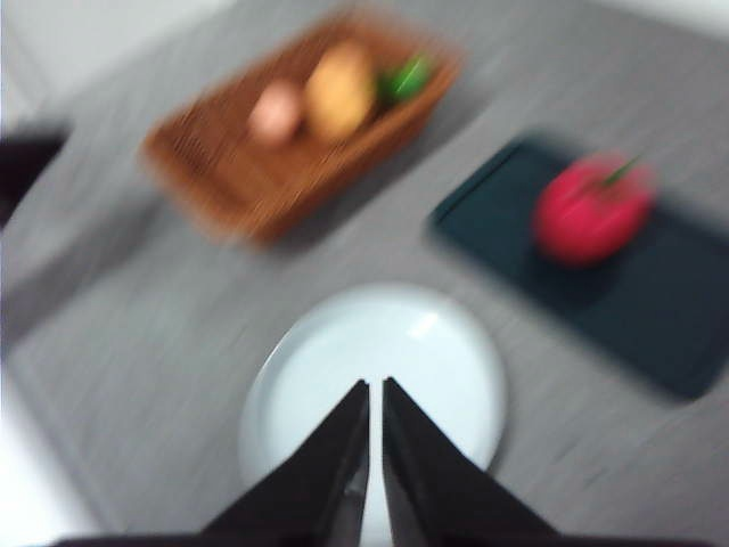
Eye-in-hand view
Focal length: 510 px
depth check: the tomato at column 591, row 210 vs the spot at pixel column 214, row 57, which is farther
The spot at pixel column 214, row 57.
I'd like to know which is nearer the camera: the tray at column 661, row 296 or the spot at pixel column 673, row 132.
The tray at column 661, row 296.
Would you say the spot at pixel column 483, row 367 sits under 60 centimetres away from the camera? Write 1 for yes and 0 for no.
1
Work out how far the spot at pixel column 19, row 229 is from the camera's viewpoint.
~56.4 centimetres.
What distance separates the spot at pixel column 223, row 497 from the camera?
~37.1 centimetres.
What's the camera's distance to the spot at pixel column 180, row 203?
~55.6 centimetres.
